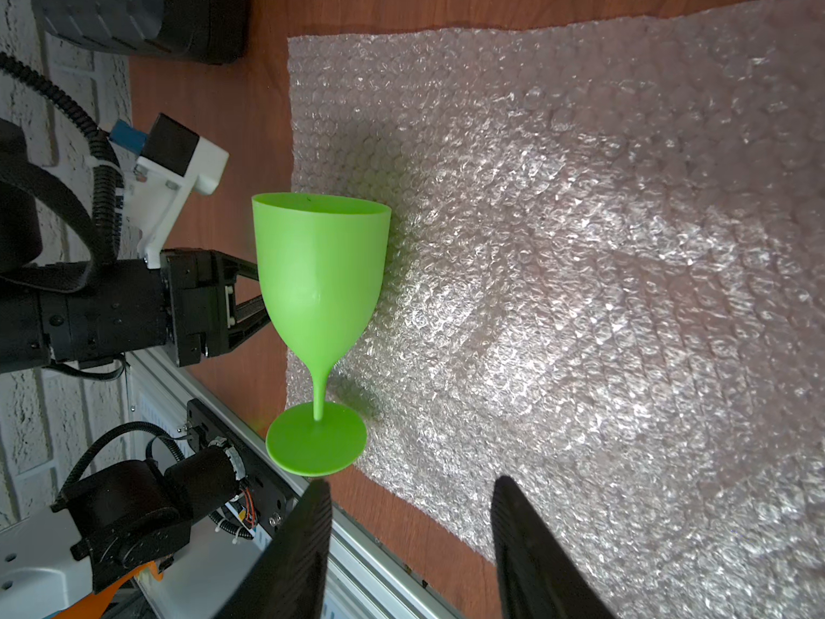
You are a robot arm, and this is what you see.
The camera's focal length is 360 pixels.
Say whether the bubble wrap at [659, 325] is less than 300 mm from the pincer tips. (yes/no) Yes
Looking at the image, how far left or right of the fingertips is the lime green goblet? 55 mm left, more or less.
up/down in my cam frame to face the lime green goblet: Needs to go up.
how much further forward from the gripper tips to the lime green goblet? It's 118 mm.
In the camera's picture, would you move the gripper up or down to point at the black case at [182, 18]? Shift up, then it points at the black case.
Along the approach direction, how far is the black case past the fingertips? About 257 mm along the axis.
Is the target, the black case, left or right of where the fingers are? My answer: left.
